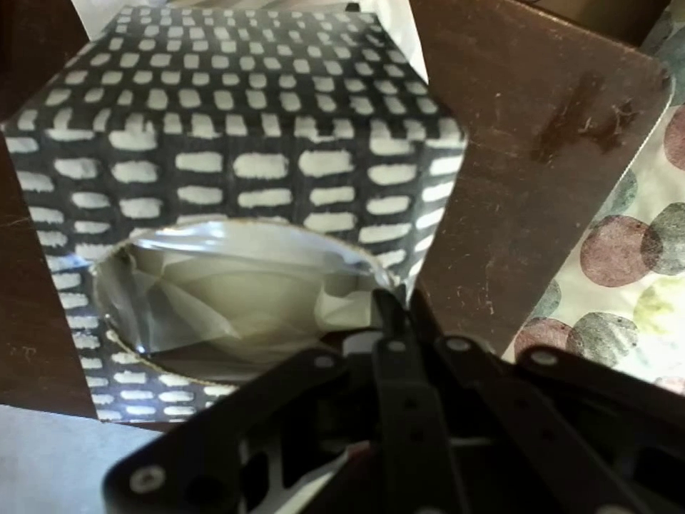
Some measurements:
I want to know how far the point at (640, 92) is from the camera. In metres, please.
Answer: 0.402
I want to know how far the point at (581, 205) is from the camera. In metres, please.
Answer: 0.446
I want to know how far the point at (384, 169) is from the camera. In metres, please.
Answer: 0.134
I want to know how far the point at (266, 170) is from the camera. In metres, please.
Answer: 0.128
